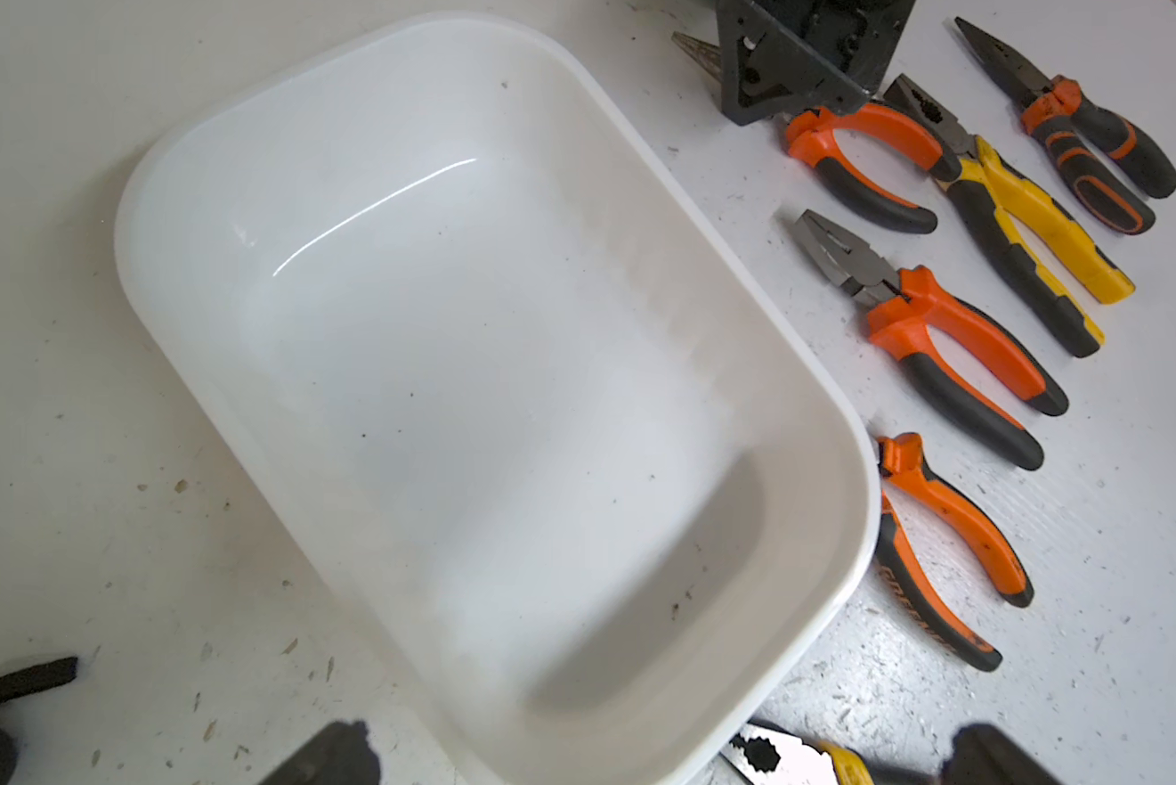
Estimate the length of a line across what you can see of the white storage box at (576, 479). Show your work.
Real size: about 25.5 cm
Endpoints: (290, 74), (746, 718)
Size in the image = sqrt((746 - 290)^2 + (718 - 74)^2) = 789 px
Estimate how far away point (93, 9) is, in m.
0.256
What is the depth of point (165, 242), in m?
0.192
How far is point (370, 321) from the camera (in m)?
0.246
